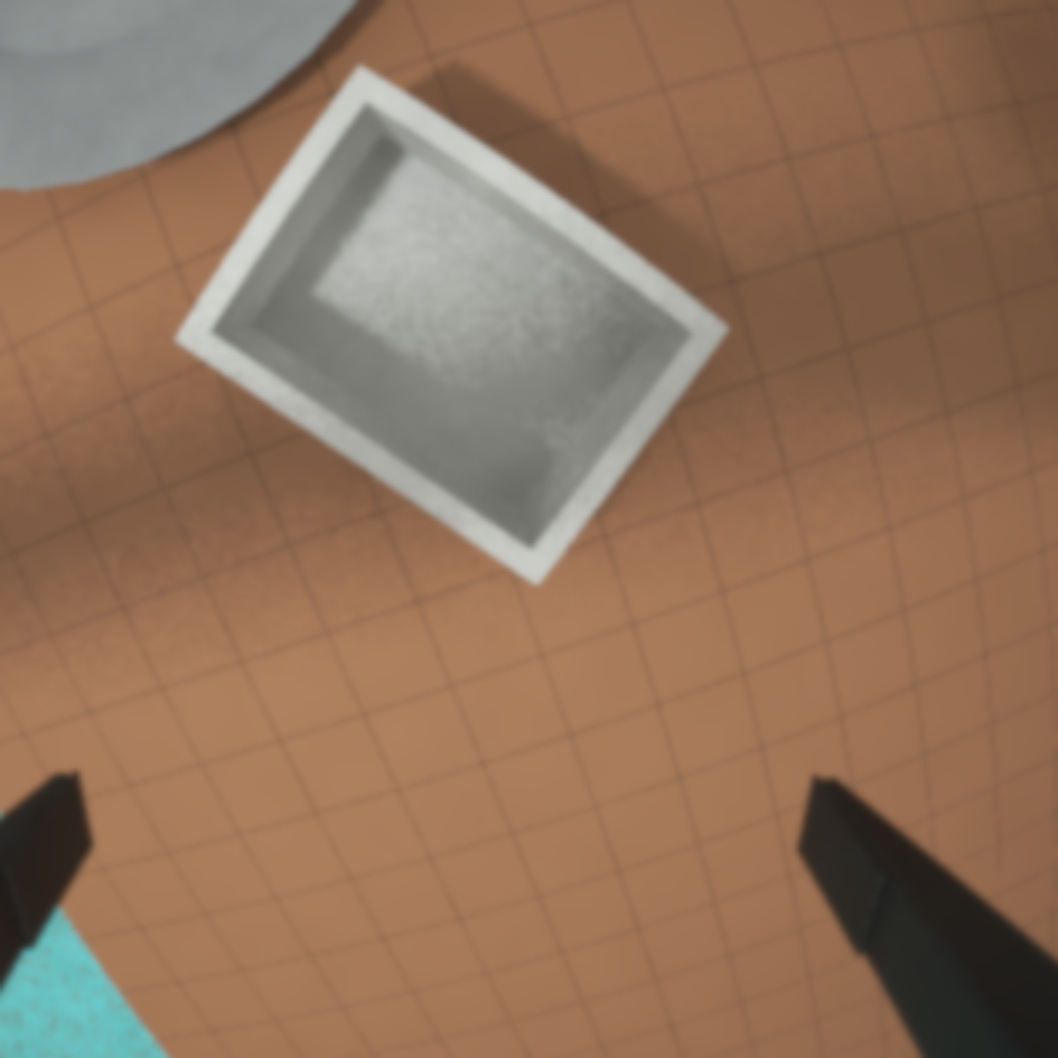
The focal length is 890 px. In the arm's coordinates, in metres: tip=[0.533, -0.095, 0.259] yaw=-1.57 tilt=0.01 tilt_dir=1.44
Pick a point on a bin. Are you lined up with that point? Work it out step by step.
Bin: at (451, 324)
Spot straight below the gripper: (451, 512)
Offset right in the picture ≈ -0.001 m
Offset up in the picture ≈ 0.054 m
Picture right, in the arm's axes = (cos(yaw), sin(yaw)) = (cos(-1.57), sin(-1.57)) = (0.001, -1.000)
Picture up, in the arm's axes = (-sin(yaw), cos(yaw)) = (1.000, 0.001)
Move = offset right × picture right + offset up × picture up = -0.001 × (0.001, -1.000) + 0.054 × (1.000, 0.001) = (0.054, 0.001) m
Target = tip + move = (0.533, -0.095) + (0.054, 0.001) = (0.587, -0.094) m
Distance to move = √(0.054² + 0.001²) = 0.054 m
Lined up (within 0.02 m)? 0.054 ≥ 0.02, so no
